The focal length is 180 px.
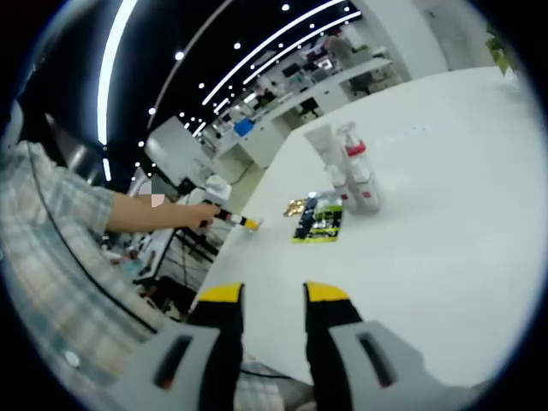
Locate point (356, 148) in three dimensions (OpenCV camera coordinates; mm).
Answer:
(139, -94, 271)

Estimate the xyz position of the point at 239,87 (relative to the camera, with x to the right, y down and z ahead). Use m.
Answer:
(-1.143, -3.769, 4.849)

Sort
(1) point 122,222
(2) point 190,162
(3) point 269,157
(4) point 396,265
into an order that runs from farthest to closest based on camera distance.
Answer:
(2) point 190,162, (3) point 269,157, (1) point 122,222, (4) point 396,265

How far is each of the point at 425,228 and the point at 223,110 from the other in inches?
233.40

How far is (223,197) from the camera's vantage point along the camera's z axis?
1.567ft

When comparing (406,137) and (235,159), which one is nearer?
(406,137)

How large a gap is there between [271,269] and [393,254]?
0.27 metres

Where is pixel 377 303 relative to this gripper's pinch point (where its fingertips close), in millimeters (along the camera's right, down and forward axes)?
(137, 89, 71)

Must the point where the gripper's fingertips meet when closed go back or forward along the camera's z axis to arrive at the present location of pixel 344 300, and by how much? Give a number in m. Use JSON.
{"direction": "back", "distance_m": 0.045}

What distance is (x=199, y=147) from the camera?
4298 millimetres

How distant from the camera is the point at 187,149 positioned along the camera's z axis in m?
4.09

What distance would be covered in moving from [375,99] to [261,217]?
0.80 meters

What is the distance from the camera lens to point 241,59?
3.68 meters

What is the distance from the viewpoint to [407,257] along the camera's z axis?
0.697ft

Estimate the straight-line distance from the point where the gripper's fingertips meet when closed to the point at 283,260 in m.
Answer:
0.27

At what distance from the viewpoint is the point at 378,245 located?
266mm

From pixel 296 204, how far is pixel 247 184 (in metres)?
2.81

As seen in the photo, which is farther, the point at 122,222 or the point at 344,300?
the point at 122,222

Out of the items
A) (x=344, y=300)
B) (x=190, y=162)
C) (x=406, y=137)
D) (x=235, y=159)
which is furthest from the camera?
(x=190, y=162)

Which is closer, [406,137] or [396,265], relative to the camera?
[396,265]

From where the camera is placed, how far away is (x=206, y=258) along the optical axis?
5.698ft

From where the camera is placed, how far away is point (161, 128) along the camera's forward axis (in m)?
3.68

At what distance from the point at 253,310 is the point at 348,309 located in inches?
12.76

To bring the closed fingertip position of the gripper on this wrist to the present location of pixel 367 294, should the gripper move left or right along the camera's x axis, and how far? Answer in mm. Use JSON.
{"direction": "right", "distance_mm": 129}

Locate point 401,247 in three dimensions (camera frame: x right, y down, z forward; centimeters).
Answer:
(20.5, 7.0, 23.2)

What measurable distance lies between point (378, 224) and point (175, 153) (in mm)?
4661

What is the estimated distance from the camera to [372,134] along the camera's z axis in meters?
0.50
